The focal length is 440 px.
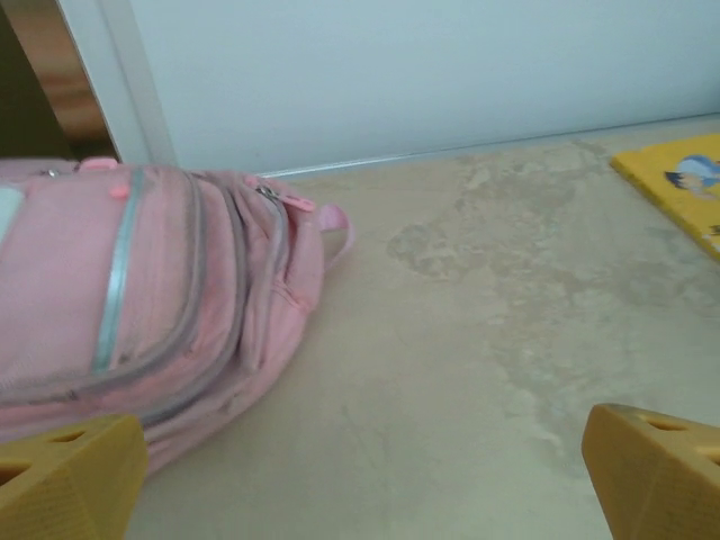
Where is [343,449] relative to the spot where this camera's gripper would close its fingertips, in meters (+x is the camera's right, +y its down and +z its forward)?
(-0.008, 0.084, 0.189)

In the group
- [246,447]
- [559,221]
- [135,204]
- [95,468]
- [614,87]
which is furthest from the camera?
[614,87]

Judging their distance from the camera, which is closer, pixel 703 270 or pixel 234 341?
pixel 234 341

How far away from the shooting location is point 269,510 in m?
0.256

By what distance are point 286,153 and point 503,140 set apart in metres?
0.333

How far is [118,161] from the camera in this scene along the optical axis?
0.543m

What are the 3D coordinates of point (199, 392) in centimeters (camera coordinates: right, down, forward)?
(-9.6, 7.7, 26.9)

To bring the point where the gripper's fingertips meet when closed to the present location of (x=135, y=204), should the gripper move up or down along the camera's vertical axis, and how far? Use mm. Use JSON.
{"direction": "up", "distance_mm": 85}

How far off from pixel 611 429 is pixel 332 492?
8.57 inches

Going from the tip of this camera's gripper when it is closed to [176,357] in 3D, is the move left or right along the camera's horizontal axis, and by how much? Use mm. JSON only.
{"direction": "left", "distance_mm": 113}

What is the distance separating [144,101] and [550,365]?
19.75 inches

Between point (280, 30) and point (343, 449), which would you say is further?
point (280, 30)

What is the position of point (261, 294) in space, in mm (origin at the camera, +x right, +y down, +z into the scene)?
(-64, 18, 298)

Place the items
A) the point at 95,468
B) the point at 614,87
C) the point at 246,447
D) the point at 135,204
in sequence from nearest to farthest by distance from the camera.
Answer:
1. the point at 95,468
2. the point at 246,447
3. the point at 135,204
4. the point at 614,87

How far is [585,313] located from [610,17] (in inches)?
17.90

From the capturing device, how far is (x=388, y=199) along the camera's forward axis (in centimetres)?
48.1

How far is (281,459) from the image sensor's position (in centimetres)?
27.7

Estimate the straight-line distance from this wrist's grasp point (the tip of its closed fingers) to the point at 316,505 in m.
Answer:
0.198

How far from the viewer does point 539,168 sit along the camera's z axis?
0.533 metres

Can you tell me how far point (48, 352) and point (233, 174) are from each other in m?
0.208

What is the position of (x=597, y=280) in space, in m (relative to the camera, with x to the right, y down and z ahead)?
(0.221, 0.012, 0.396)

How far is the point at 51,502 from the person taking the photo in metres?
0.068

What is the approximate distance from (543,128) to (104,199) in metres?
0.616

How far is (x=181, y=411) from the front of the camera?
26.0 cm

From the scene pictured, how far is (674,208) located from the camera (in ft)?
1.508

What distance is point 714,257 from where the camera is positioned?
16.50 inches

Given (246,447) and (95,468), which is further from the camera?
(246,447)
